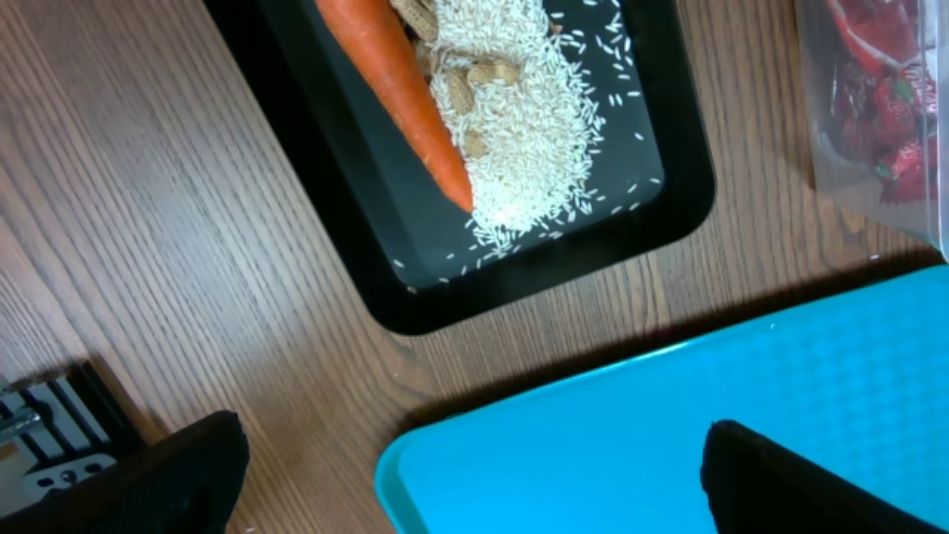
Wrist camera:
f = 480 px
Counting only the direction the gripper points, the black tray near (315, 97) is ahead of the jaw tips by 196 mm.
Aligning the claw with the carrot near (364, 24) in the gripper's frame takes 50 mm to the left and 76 mm up.
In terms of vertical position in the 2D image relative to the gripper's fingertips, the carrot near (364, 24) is further up.
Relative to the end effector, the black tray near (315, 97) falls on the left.
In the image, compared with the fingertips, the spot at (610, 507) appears lower.
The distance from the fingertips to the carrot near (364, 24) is 194 mm.
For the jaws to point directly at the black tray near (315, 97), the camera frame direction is up.
